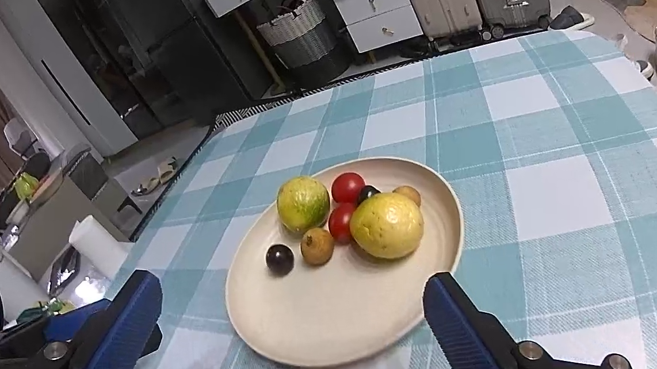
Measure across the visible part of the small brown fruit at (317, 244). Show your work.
True span ≈ 3.2 cm
Endpoints: (317, 227), (317, 265)
Span in pixels = 265 - 227 = 38 px
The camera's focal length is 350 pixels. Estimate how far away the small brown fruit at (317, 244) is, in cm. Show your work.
Distance from the camera = focal length × true span / span in pixels = 350 × 3.2 / 38 = 29.5 cm
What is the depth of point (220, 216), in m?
0.475
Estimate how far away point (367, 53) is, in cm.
196.3
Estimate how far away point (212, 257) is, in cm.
41.2
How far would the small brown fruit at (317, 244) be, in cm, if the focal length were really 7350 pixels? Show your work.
Distance from the camera = focal length × true span / span in pixels = 7350 × 3.2 / 38 = 618.9 cm
